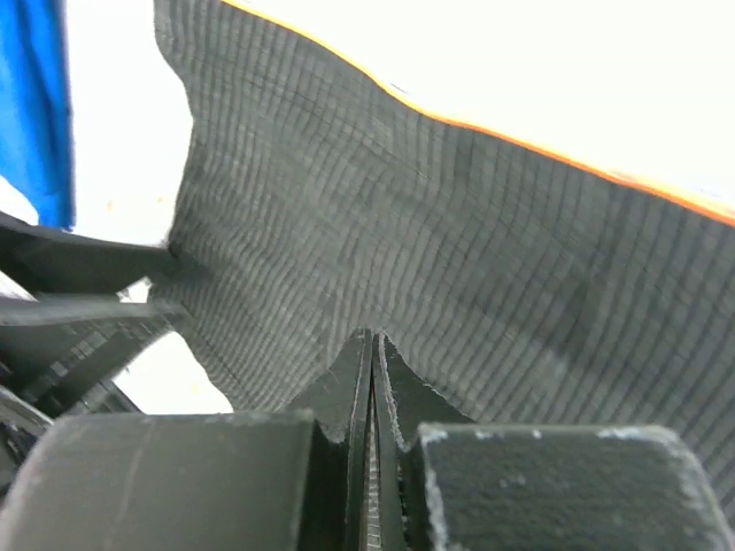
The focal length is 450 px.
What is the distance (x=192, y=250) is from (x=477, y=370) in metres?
0.192

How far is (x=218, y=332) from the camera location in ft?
0.974

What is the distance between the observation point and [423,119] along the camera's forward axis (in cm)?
16.9

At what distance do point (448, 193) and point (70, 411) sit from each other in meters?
0.209

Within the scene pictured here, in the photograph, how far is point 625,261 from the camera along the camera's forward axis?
0.145 metres

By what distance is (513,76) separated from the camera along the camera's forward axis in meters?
0.146

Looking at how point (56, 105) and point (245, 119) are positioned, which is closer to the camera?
point (245, 119)

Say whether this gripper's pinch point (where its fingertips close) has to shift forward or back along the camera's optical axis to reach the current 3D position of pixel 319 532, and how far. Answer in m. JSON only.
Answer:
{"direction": "back", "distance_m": 0.104}

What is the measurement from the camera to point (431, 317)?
0.196 metres

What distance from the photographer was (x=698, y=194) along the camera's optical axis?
0.422ft

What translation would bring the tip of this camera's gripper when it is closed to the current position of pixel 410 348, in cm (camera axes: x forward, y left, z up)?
(5.9, -1.7, -1.2)

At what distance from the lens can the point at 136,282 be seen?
28.6 centimetres

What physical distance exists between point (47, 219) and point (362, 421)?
0.382 metres

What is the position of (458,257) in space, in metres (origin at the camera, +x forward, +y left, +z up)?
(0.179, -0.032, 0.010)

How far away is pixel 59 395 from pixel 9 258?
0.086m

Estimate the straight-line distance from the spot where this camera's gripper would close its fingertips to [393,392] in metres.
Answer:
0.060

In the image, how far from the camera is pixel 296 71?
194 millimetres

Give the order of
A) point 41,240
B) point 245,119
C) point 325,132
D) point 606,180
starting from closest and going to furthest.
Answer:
1. point 606,180
2. point 325,132
3. point 245,119
4. point 41,240

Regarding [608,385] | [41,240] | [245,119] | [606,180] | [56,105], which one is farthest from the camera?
[56,105]

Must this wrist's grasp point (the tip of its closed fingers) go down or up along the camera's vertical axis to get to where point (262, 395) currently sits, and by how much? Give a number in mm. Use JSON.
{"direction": "down", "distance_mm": 55}

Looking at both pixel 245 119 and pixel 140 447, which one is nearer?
pixel 140 447

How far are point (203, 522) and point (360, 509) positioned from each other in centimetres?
3.7

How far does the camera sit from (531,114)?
0.147m

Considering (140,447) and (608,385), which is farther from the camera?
(608,385)

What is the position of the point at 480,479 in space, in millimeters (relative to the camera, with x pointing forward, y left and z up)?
(31, -7, -14)

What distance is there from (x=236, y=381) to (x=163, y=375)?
100 millimetres

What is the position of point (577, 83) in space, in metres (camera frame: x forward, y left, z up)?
(0.137, -0.061, 0.061)
